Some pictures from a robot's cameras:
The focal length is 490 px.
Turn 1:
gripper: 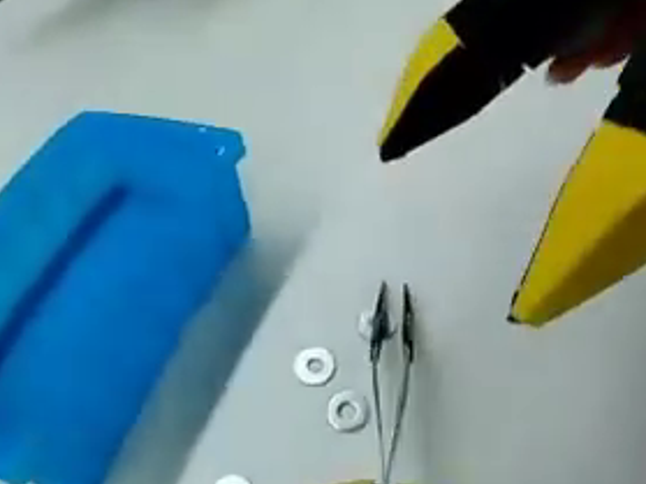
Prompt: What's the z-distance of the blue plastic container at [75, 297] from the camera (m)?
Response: 0.229 m

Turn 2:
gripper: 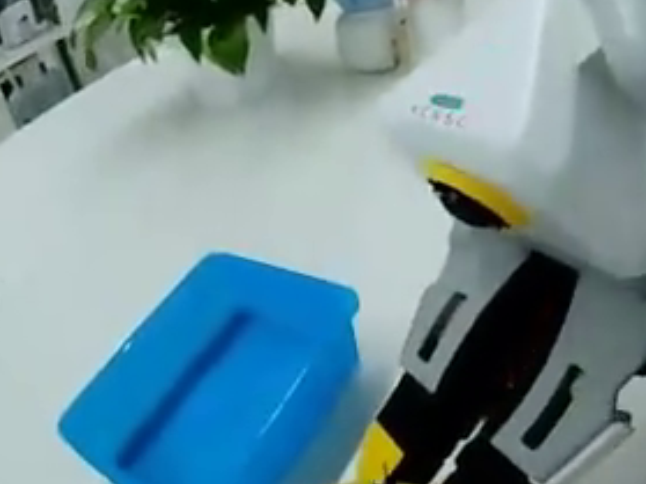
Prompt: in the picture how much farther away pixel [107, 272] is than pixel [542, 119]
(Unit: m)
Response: 0.354 m

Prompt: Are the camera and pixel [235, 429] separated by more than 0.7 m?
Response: No

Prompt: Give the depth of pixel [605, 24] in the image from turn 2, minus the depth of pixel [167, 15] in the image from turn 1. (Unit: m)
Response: -0.393 m

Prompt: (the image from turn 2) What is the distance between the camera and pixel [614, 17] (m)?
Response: 0.076 m

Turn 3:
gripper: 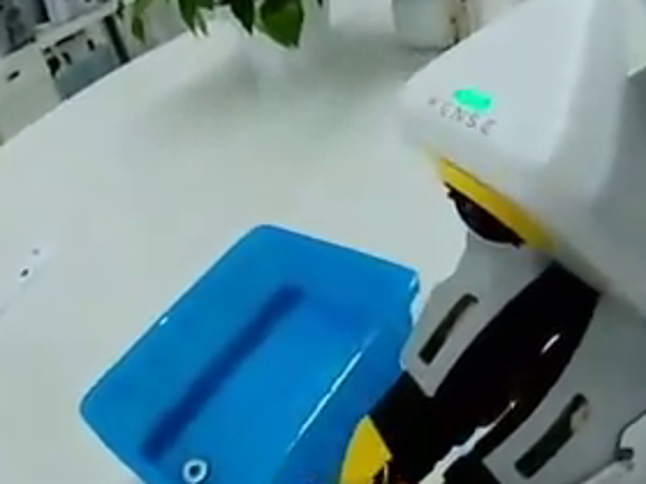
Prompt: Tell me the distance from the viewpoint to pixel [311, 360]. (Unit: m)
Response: 0.291 m

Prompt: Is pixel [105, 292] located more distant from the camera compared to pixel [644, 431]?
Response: Yes

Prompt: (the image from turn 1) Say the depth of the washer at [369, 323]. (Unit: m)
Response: 0.202 m

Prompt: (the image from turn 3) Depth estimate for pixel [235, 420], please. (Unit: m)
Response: 0.270 m

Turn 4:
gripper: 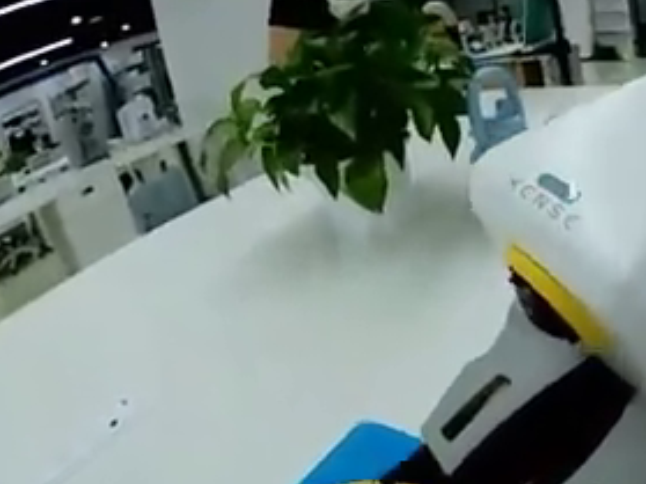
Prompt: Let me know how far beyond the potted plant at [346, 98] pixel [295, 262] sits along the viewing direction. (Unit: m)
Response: 0.150 m

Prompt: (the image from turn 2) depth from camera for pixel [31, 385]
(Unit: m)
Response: 0.342 m

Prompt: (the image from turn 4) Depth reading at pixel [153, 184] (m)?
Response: 3.421 m

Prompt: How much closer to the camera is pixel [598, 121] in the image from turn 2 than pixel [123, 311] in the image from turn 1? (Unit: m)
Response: 0.084 m

